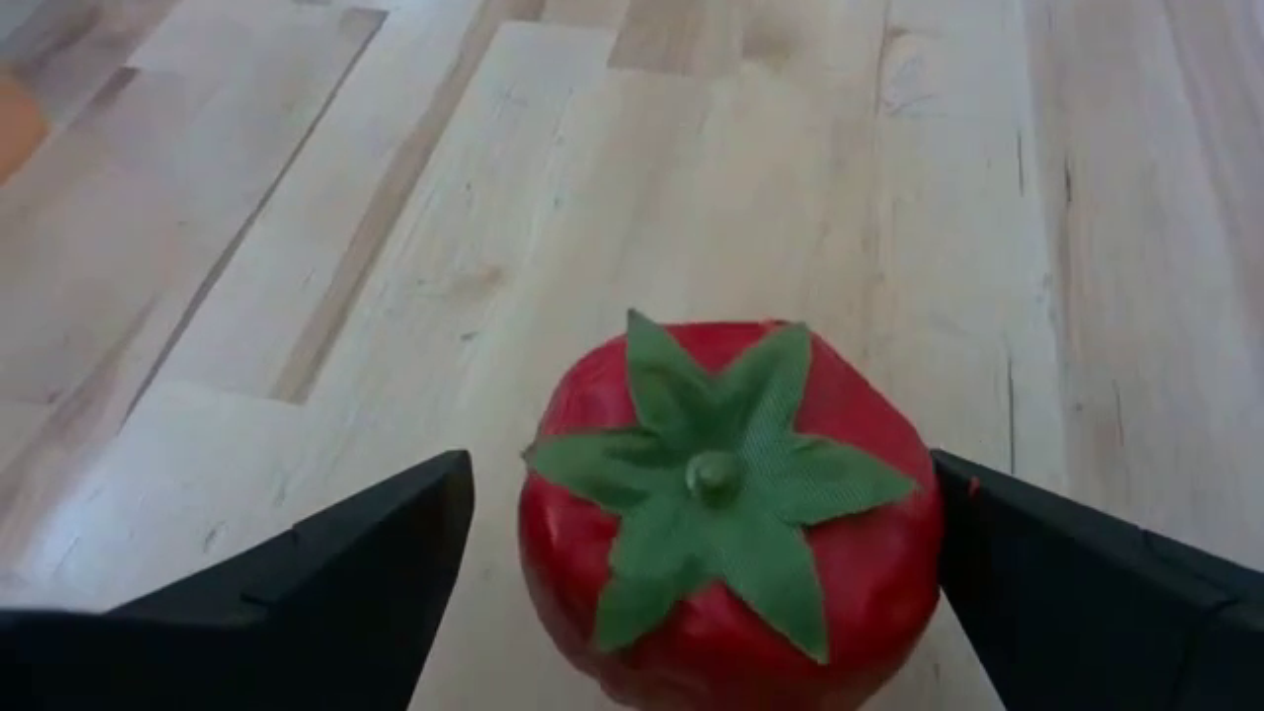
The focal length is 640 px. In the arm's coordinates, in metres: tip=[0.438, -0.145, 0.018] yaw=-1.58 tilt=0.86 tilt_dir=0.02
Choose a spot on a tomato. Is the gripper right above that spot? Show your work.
Tomato: at (721, 516)
Where the gripper would land: (696, 472)
Gap right in the picture ~ 0.001 m
Gap up in the picture ~ -0.014 m
Picture right, in the arm's axes = (cos(yaw), sin(yaw)) = (cos(-1.58), sin(-1.58)) = (-0.009, -1.000)
Picture up, in the arm's axes = (-sin(yaw), cos(yaw)) = (1.000, -0.009)
Move = gap right * picture right + gap up * picture up = 0.001 * (-0.009, -1.000) + (-0.014) * (1.000, -0.009) = (-0.014, -0.001) m
Goal = tip + move = (0.438, -0.145) + (-0.014, -0.001) = (0.424, -0.146) m
Distance to move = sqrt((-0.014)**2 + (-0.001)**2) = 0.014 m
Lined up (within 0.02 m)? 0.014 < 0.02, so yes
